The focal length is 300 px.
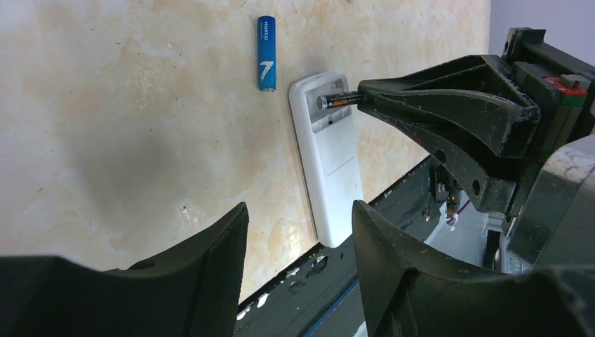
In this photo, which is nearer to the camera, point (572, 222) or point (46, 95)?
point (572, 222)

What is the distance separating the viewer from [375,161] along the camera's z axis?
31.1cm

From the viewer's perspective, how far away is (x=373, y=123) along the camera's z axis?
0.300 meters

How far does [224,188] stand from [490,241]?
2.763 ft

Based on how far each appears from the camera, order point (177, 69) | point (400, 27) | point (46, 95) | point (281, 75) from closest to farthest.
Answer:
point (46, 95)
point (177, 69)
point (281, 75)
point (400, 27)

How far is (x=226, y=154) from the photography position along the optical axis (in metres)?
0.176

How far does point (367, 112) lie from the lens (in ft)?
0.714

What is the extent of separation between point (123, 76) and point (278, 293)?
17.0cm

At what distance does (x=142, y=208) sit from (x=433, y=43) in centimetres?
39.6

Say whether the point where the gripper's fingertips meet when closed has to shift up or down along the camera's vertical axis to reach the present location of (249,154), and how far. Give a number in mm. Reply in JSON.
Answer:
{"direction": "up", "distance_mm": 28}

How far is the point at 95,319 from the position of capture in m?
0.041

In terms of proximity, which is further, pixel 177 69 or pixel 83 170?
pixel 177 69

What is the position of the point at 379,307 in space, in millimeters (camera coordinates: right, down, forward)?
(25, 46, 100)

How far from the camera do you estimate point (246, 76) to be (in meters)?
0.180

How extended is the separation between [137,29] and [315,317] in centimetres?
24.1

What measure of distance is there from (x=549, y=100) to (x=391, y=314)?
102mm

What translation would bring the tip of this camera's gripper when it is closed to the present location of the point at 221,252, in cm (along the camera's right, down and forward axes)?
(-2.5, 0.6, -5.7)

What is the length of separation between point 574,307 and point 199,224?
0.161m

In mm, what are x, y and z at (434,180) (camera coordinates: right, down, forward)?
(188, 17, 430)

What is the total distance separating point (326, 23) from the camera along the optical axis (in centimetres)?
23.0

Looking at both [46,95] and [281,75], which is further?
[281,75]

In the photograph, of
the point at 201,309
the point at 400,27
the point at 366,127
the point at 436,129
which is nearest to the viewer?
the point at 201,309

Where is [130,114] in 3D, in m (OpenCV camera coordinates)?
(-0.078, -0.024, 0.135)

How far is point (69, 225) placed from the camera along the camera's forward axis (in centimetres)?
12.3

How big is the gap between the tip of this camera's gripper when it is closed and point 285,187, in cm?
6.9

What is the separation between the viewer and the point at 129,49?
132 millimetres

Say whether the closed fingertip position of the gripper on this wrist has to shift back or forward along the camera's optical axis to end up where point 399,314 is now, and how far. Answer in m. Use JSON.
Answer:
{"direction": "back", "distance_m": 0.069}
